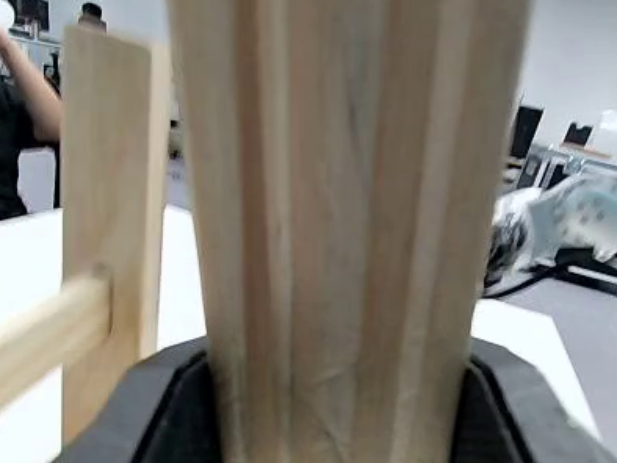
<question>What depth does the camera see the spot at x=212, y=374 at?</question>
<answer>79 mm.</answer>
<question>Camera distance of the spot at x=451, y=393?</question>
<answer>73 mm.</answer>
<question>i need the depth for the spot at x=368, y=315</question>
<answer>69 mm.</answer>
